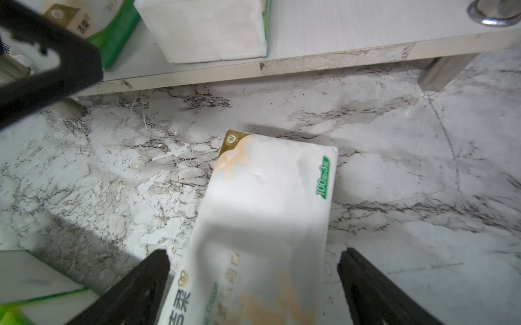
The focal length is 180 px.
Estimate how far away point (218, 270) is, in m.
0.11
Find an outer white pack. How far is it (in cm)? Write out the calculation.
Location: (252, 265)
Edge pixels: (194, 227), (325, 242)
Span in the image = sqrt((325 - 194)^2 + (242 - 227)^2) = 132 px
True span: about 8.4 cm
Depth = focal length * true span / span in the image = 180 * 8.4 / 132 = 11.5 cm
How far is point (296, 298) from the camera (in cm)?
9.7
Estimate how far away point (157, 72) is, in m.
0.18
